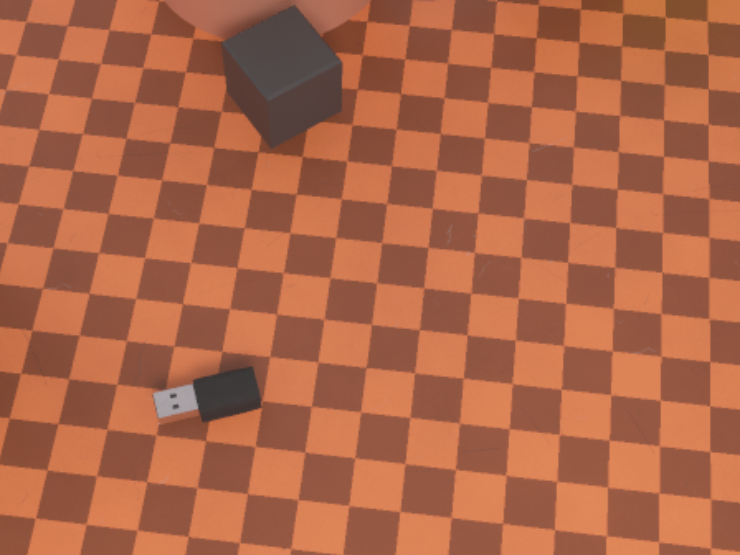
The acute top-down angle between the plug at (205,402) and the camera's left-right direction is 15°.
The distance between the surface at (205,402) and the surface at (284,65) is 11.0 cm.
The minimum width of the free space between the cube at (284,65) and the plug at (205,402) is 8.1 cm.
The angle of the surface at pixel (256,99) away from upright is 1°.
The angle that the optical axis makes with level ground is 61°.
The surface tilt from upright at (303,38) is 90°.
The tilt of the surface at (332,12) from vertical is 1°.
